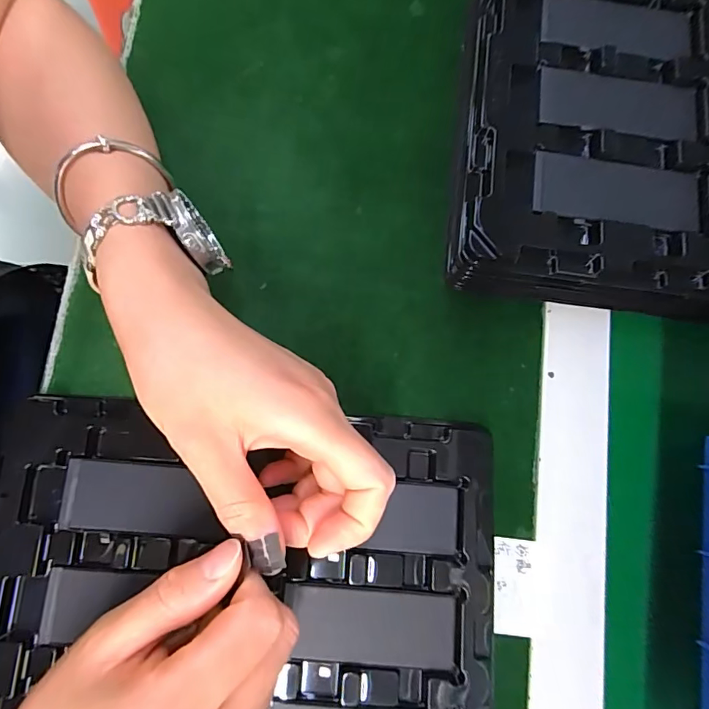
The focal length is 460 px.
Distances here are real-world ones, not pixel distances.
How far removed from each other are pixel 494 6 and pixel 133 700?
38.8 cm

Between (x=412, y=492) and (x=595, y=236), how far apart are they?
6.81 inches

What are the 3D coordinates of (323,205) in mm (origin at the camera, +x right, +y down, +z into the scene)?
(-20, -97, 301)

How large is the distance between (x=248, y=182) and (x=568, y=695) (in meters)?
0.352

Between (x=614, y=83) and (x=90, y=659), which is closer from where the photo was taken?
(x=90, y=659)

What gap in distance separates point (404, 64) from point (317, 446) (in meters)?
0.286

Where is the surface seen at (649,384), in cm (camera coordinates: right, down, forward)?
(21.4, 2.2, 33.7)

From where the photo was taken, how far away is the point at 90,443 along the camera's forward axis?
0.855 feet

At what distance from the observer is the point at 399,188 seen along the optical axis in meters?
0.306

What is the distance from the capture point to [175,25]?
324 mm

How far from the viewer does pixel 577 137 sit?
268 millimetres

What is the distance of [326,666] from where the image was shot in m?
0.245

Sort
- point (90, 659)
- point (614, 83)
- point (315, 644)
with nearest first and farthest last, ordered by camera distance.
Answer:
1. point (90, 659)
2. point (315, 644)
3. point (614, 83)

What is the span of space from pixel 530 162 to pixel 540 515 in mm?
200

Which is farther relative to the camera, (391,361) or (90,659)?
(391,361)

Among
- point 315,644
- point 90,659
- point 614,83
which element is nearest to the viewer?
point 90,659

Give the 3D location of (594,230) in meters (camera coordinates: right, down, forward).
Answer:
(0.131, -0.068, 0.255)

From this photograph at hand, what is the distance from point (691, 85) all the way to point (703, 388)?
19.2cm

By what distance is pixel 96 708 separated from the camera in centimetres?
14.6

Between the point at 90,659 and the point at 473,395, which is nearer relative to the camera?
the point at 90,659

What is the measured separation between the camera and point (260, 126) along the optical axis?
31.1cm

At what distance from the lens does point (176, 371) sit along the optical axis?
0.177 metres

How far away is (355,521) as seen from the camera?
184mm
